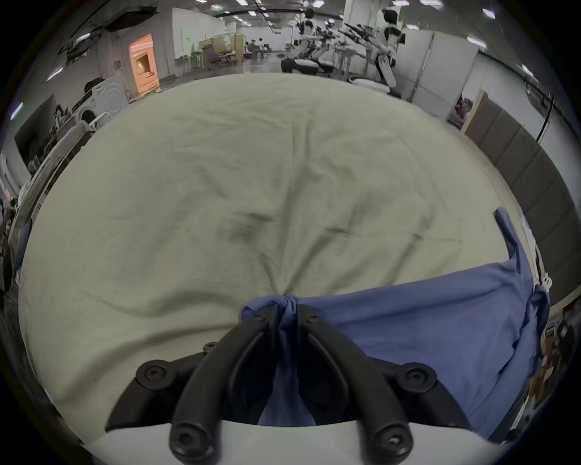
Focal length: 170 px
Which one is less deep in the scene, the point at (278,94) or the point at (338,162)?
the point at (338,162)
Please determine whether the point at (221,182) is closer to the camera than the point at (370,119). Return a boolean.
true
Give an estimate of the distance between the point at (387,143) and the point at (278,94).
0.259 metres
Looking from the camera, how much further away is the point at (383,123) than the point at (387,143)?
0.054 metres
